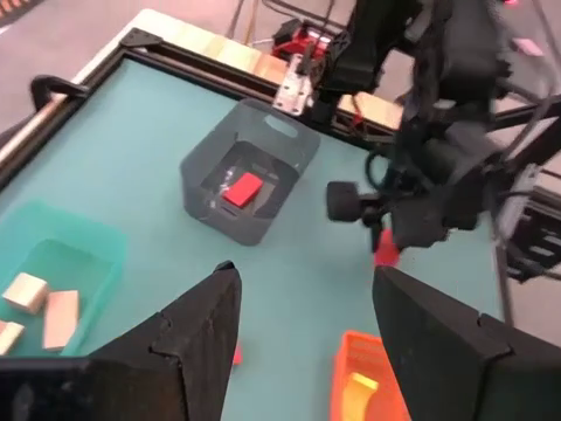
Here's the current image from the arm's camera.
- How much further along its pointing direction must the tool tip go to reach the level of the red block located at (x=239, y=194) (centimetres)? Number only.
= 43
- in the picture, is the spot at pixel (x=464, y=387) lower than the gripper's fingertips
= yes
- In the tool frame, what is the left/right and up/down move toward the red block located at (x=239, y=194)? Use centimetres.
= left 6, down 11
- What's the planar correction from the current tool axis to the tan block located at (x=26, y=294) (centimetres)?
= left 27, down 16
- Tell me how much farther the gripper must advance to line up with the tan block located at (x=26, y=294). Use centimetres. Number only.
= 24
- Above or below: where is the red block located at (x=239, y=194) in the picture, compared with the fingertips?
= above
